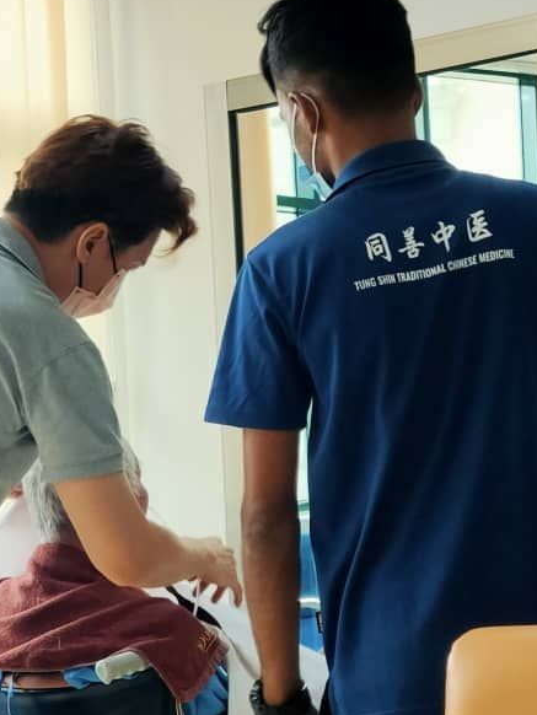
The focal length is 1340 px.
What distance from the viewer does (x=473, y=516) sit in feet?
4.60

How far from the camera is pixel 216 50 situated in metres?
3.10

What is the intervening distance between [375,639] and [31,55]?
7.17 feet

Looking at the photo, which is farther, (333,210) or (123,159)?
(123,159)

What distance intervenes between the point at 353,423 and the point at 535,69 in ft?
3.48

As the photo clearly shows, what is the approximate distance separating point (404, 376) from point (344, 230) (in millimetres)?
173

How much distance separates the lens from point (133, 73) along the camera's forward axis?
3.27 m

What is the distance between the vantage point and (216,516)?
309 centimetres

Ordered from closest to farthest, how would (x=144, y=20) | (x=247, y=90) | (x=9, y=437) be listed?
(x=9, y=437) < (x=247, y=90) < (x=144, y=20)

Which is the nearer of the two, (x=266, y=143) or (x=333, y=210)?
(x=333, y=210)

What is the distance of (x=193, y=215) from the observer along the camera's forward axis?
3.14 meters

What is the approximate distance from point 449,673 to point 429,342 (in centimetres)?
47

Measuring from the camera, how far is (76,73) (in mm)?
3290

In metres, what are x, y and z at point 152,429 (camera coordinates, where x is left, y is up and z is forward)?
(0.28, -0.17, 3.22)

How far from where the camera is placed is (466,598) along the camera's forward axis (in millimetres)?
1402

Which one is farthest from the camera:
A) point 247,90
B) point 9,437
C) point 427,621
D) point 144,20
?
point 144,20

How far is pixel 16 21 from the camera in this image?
3.21 m

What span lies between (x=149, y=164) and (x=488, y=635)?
41.3 inches

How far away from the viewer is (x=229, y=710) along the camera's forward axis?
79.7 inches

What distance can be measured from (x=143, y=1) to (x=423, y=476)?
2.11 m

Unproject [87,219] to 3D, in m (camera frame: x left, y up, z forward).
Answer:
(0.25, 0.19, 1.84)

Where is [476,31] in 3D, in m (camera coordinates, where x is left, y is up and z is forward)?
(-0.35, 0.55, 2.30)

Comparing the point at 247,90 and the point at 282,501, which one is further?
the point at 247,90
